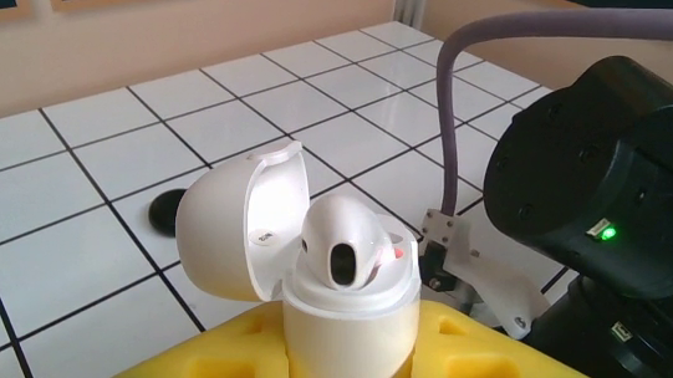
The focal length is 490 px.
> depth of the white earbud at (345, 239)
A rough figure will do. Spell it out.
Seven centimetres.
